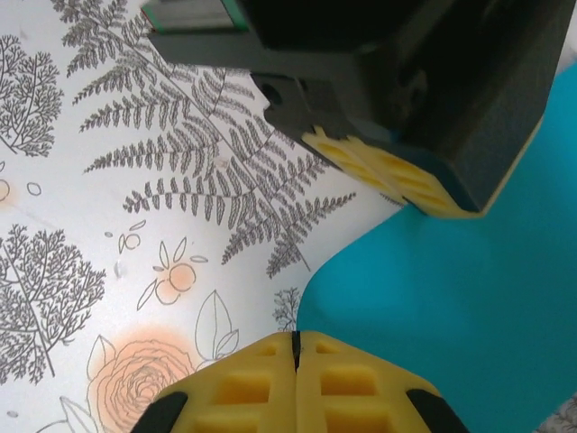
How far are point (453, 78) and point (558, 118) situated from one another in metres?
0.125

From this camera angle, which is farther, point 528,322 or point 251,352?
point 528,322

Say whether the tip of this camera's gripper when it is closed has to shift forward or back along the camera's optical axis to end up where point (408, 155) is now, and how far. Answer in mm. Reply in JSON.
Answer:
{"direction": "back", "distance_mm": 23}

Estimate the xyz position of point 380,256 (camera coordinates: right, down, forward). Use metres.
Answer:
(0.036, 0.016, 0.143)

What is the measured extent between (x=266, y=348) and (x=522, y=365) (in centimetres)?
11.8

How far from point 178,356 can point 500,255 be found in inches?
5.33

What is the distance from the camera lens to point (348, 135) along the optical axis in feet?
0.265

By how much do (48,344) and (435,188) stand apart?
14.6cm

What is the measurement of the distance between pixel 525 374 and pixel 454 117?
0.129m

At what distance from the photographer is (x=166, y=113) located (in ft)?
0.490

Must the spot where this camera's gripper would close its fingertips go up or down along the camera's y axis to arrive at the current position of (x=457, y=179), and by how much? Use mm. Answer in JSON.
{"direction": "up", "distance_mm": 43}

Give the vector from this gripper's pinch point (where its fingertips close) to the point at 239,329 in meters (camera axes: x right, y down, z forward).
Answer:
(-0.021, 0.009, 0.044)

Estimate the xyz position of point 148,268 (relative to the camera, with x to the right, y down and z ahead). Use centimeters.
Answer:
(-5.6, 2.1, 13.9)

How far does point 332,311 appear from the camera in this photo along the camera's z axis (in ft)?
0.457

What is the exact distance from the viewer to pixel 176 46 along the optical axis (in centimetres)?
8.2

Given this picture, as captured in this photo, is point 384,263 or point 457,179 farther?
point 384,263

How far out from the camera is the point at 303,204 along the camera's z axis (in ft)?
0.483

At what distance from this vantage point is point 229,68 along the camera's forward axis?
0.075 metres

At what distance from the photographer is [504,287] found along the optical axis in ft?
0.468

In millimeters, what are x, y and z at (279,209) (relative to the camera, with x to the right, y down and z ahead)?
(-5, -3, 146)

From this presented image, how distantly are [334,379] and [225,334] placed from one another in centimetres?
7.5

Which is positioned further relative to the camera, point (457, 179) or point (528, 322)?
point (528, 322)

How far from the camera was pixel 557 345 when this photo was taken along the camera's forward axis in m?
0.141

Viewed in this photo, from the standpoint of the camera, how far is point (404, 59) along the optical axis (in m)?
0.050

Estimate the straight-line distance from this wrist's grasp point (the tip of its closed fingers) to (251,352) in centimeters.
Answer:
1.9
